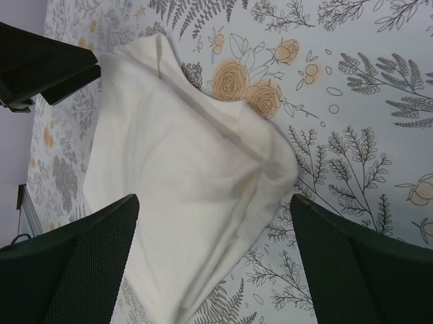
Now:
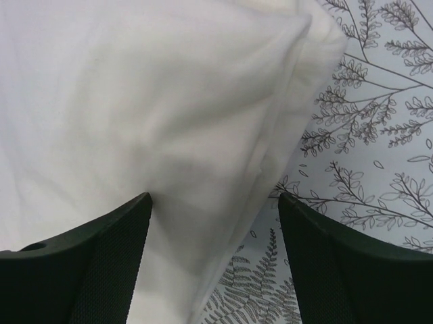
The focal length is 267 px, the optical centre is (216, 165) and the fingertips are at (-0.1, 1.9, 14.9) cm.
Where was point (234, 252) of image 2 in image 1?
[219, 281]
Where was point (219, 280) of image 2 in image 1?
[208, 296]
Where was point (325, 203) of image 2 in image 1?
[275, 277]
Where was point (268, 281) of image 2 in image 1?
[234, 312]
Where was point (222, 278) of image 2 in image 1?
[210, 295]
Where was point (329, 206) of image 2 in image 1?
[277, 280]
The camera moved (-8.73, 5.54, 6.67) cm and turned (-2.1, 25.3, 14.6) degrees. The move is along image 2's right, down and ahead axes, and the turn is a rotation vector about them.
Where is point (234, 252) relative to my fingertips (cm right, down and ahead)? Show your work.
Same point in image 1: (219, 281)
Lens distortion: small
With the camera's turn undone = (219, 281) rotated by (2.1, -25.3, -14.6) degrees = (127, 288)
Disparity in x = 127 − 234 = -107 px
Pixels from centre = 127 − 216 = -89 px
Depth = (focal length × move right − pixels from centre × move ahead) ÷ disparity = (267 × (-8.73) − (-89) × 6.67) ÷ (-107) = (-2330.91 − (-593.63)) ÷ (-107) = -1737.28 ÷ (-107) = 16.2 cm
Right of the camera = (x − centre x) × depth ÷ focal length = (234 − 216) × 16.2 ÷ 267 = 1.1 cm
Down from the camera = (y − centre y) × depth ÷ focal length = (252 − 165) × 16.2 ÷ 267 = 5.3 cm
Offset = (right, down, depth) − fingertips = (1.1, 5.3, 16.2) − (-0.1, 1.9, 14.9) = (1.2, 3.4, 1.3) cm
Between the fingers? no
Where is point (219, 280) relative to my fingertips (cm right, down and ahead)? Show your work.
Same point in image 1: (208, 296)
Lens distortion: small
With the camera's turn undone = (208, 296) rotated by (2.1, -25.3, -14.6) degrees = (120, 308)
Disparity in x = 120 − 219 = -99 px
Pixels from centre = 120 − 216 = -96 px
Depth = (focal length × move right − pixels from centre × move ahead) ÷ disparity = (267 × (-8.73) − (-96) × 6.67) ÷ (-99) = (-2330.91 − (-640.32)) ÷ (-99) = -1690.59 ÷ (-99) = 17.1 cm
Right of the camera = (x − centre x) × depth ÷ focal length = (219 − 216) × 17.1 ÷ 267 = 0.2 cm
Down from the camera = (y − centre y) × depth ÷ focal length = (280 − 165) × 17.1 ÷ 267 = 7.4 cm
Offset = (right, down, depth) − fingertips = (0.2, 7.4, 17.1) − (-0.1, 1.9, 14.9) = (0.3, 5.5, 2.2) cm
Between the fingers? no
